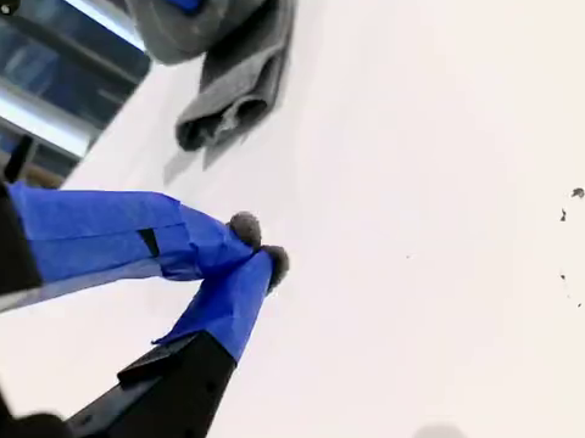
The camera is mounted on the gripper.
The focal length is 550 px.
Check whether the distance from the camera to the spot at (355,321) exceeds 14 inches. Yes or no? No
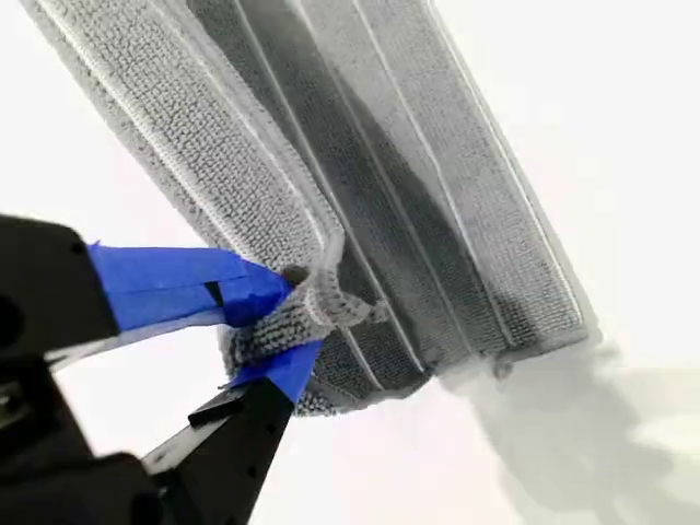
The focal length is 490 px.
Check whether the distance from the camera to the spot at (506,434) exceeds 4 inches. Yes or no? Yes
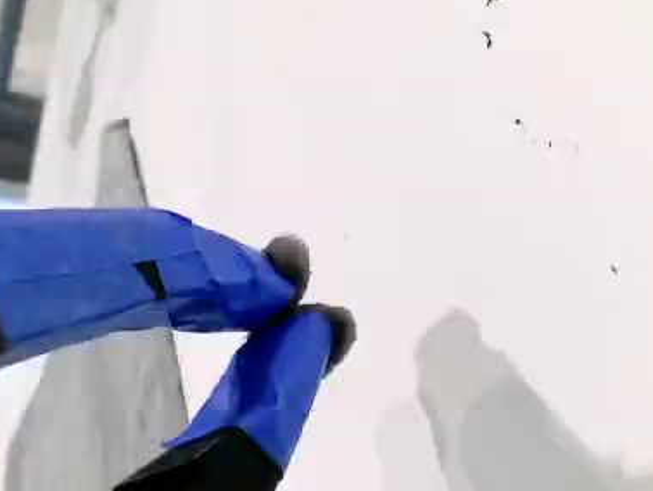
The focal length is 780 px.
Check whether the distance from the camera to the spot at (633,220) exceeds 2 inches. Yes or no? Yes
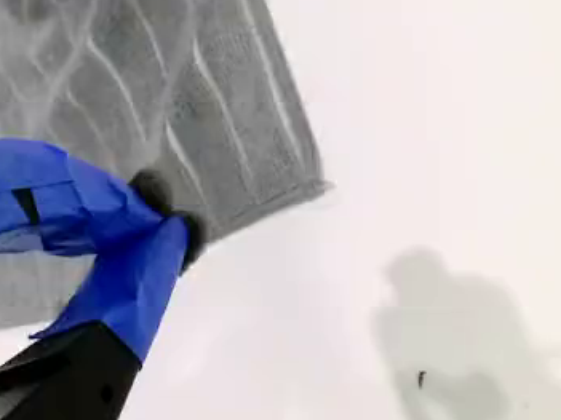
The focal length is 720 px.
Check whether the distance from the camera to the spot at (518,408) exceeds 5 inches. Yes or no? Yes
